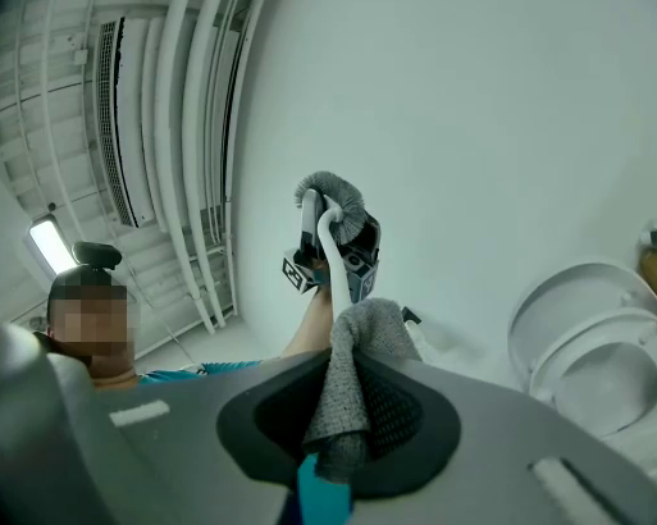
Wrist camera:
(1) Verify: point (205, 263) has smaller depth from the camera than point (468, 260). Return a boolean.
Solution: false
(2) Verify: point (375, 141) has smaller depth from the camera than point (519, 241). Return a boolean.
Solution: false
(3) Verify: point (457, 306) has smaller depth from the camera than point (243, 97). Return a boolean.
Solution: true
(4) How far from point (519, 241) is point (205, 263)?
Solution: 2.107 metres
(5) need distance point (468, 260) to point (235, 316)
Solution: 3.015 metres
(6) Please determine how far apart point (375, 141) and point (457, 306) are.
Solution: 0.664 metres
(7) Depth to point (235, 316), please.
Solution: 2.761 metres
